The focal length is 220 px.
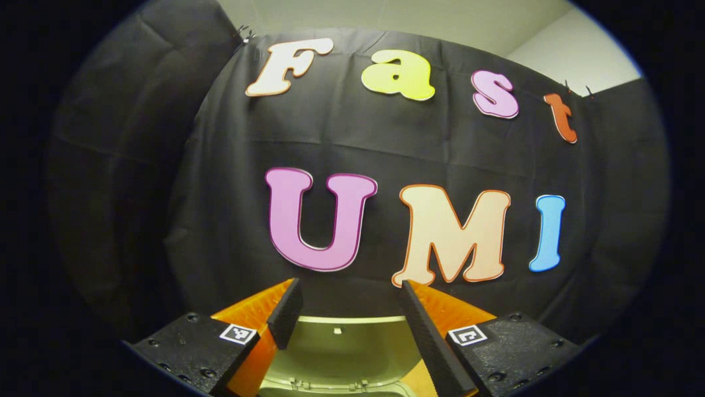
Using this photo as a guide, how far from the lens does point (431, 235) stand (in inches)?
19.62

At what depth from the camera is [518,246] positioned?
0.476 m

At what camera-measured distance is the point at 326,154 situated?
1.734ft

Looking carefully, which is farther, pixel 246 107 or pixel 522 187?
pixel 246 107

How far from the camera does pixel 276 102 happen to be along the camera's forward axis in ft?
1.794

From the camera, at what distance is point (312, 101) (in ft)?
1.762

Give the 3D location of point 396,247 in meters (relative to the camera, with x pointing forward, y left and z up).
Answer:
(0.506, -0.110, -0.139)

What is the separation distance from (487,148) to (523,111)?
0.271 m

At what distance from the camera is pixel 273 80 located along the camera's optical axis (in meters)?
0.548

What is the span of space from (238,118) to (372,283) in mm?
678

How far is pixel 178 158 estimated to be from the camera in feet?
1.644

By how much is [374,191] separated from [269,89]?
19.22 inches

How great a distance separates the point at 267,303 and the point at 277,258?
1.572 feet

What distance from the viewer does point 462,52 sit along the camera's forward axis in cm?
52.7

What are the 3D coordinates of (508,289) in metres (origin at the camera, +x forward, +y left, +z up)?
(0.468, -0.482, -0.333)

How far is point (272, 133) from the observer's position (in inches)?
21.61

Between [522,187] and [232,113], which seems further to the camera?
[232,113]

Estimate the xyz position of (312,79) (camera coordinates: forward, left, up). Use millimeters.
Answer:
(541, 125, 407)

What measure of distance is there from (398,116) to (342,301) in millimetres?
597

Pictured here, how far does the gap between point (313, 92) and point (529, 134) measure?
28.19 inches
